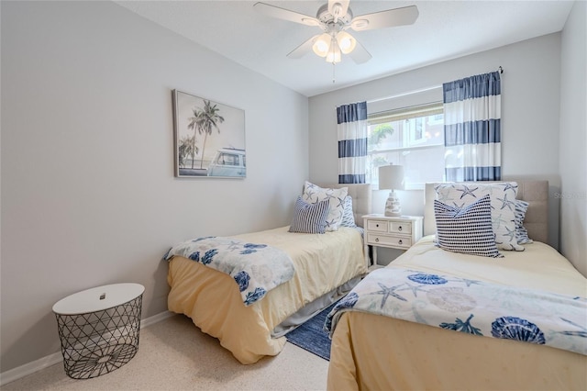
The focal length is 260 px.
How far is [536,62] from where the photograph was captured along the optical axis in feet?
7.63

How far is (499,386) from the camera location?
0.83m

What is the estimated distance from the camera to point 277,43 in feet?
7.91

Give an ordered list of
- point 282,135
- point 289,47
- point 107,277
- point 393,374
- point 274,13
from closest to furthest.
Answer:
point 393,374
point 274,13
point 107,277
point 289,47
point 282,135

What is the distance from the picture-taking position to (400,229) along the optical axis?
264 cm

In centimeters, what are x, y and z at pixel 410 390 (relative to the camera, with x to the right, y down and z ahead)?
(43, 72, 95)

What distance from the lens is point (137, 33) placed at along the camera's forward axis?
6.72 feet

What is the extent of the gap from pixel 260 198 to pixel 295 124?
1.25m

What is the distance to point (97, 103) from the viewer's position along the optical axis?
1.85 metres

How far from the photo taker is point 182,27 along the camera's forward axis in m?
2.20

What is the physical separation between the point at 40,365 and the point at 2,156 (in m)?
1.30

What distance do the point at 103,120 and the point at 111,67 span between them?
41 centimetres

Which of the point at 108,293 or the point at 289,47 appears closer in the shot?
the point at 108,293

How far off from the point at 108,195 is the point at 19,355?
106 cm

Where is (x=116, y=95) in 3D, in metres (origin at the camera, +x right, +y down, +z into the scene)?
(-1.34, -0.75, 1.94)

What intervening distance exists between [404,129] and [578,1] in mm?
1573

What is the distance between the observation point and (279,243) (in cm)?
226

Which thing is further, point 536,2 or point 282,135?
point 282,135

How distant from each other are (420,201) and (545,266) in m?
1.53

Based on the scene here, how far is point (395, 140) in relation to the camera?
3.19 meters

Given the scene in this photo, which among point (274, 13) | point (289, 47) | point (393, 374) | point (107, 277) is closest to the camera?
point (393, 374)

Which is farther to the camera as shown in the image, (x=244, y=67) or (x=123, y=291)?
(x=244, y=67)

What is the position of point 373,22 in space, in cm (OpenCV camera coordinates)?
(52, -113, 167)
